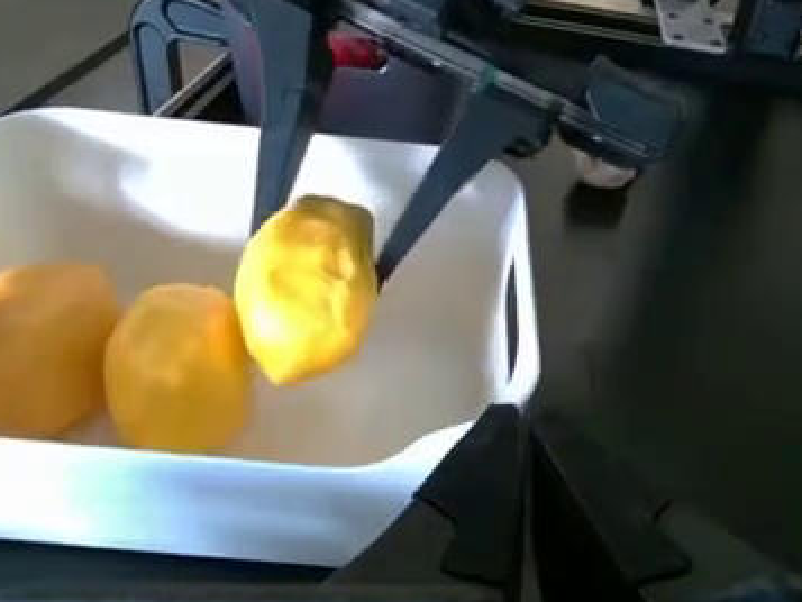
If the white basket at column 12, row 477 is your reference, is the lemon at column 304, row 290 up or down in this image?
Options: up | down
=> up
Say right or left: where are the gripper jaws relative to the lemon at column 304, row 290 in the photo?
Options: left | right
=> right
quick one: does the white basket at column 12, row 477 have to move left or right to line up with the gripper?
Options: right | left
=> right
